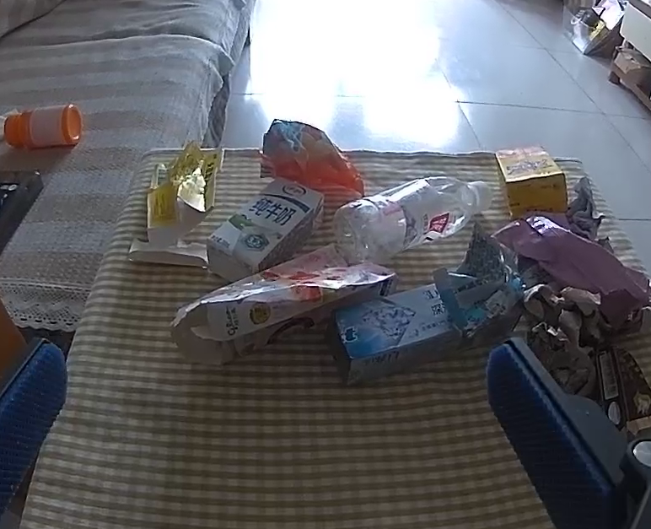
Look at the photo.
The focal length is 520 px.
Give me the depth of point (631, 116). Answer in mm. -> roughly 1697 mm
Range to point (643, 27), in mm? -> roughly 1579 mm
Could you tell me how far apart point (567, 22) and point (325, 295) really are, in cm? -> roughly 266.0 cm
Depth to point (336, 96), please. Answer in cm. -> roughly 164.3 cm
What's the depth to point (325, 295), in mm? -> roughly 369 mm
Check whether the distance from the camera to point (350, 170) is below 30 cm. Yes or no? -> no
